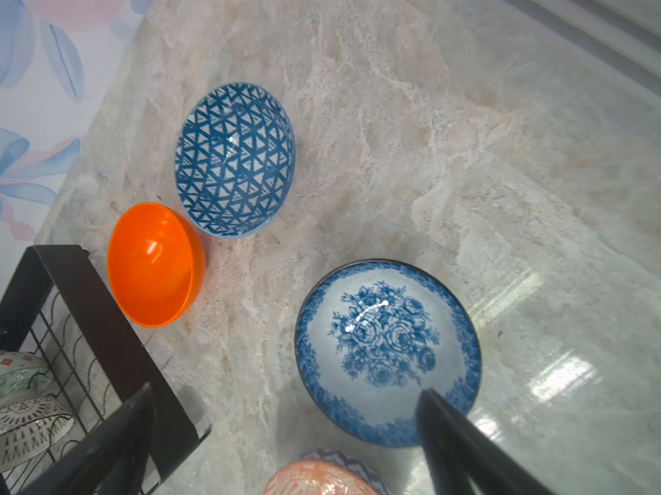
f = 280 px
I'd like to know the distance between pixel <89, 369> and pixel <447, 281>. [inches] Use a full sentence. The segment joining pixel <89, 369> and pixel <447, 281> has a length of 16.5 inches.
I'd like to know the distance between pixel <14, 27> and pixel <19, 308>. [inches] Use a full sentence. The segment joining pixel <14, 27> and pixel <19, 308> has a length of 12.3 inches.
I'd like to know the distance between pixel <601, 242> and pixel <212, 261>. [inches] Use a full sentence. The segment joining pixel <601, 242> and pixel <212, 261> has a length of 12.4 inches.
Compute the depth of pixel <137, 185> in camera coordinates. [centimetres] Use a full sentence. The distance from the camera to pixel <137, 185> is 31.2 centimetres.
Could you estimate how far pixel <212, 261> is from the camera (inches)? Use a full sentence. The depth of pixel <212, 261> is 11.3 inches.
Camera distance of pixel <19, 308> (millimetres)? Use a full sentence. From the lens, pixel <19, 308> is about 306 millimetres away.
